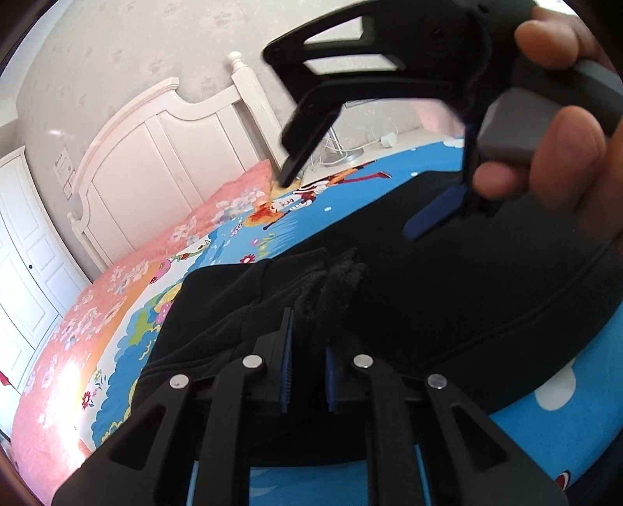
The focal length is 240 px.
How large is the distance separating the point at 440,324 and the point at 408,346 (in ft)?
0.089

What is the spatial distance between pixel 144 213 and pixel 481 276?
131.6 cm

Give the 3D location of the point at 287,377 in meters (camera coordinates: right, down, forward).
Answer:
(-0.008, 0.042, 0.075)

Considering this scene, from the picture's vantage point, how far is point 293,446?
11.1 cm

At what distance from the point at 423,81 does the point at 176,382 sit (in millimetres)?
148

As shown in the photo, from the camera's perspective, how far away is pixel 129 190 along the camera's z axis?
925mm

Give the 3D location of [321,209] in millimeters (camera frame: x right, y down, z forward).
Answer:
(18, -81, 407)

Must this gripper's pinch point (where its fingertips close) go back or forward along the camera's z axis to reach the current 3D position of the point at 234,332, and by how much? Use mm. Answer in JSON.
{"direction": "forward", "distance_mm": 26}

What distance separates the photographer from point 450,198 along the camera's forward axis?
136 millimetres

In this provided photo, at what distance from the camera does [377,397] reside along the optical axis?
0.199 ft

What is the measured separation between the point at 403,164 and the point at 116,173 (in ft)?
4.170

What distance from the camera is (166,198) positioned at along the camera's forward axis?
0.953m

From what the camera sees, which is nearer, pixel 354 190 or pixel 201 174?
pixel 354 190

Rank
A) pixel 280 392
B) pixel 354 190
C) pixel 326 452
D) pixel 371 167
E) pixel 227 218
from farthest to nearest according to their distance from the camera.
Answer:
pixel 227 218
pixel 371 167
pixel 354 190
pixel 326 452
pixel 280 392

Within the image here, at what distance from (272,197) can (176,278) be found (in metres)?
0.366

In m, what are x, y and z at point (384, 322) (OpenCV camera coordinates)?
(0.054, 0.048, 0.166)

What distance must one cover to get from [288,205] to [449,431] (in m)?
0.490

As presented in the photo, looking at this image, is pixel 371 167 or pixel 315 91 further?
pixel 371 167

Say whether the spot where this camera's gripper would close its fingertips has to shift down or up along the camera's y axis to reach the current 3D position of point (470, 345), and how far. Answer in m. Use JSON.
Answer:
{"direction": "down", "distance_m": 0.021}

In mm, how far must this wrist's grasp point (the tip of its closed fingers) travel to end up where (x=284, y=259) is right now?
102

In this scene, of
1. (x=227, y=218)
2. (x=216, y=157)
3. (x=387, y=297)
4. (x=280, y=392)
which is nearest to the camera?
(x=280, y=392)

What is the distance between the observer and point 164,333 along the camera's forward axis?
0.589ft

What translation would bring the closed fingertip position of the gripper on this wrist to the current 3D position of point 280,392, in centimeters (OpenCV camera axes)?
(-1.0, 1.0, -6.1)

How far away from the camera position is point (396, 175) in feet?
1.309

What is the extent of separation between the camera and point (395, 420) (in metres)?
0.050

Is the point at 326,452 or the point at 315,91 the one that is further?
the point at 326,452

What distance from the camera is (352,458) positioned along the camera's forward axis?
0.311 ft
